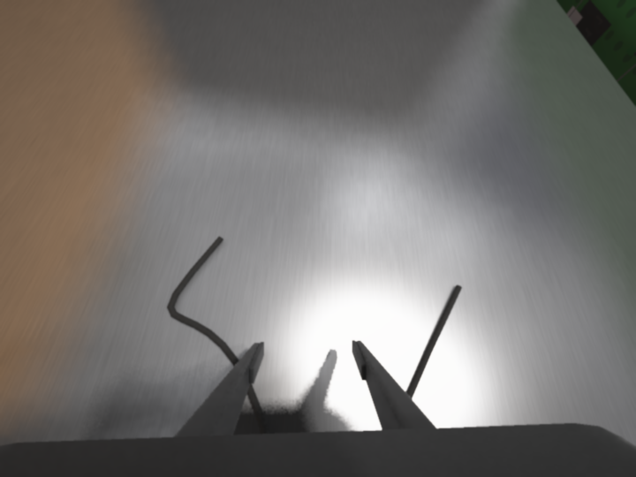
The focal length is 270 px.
[request] What's the distance between the spot at (536, 110) and the spot at (568, 251) (centimetres)?
[reply] 20.1 cm.
[request] Camera distance of the spot at (483, 4) (centimetres)?
[reply] 45.9 cm.
[request] How far back from the lens is the spot at (568, 251) (centimetres)?
[reply] 24.6 cm.
[request] How far does the spot at (338, 56) lie from the point of view of this shot (centimetres)?
[reply] 34.3 cm.
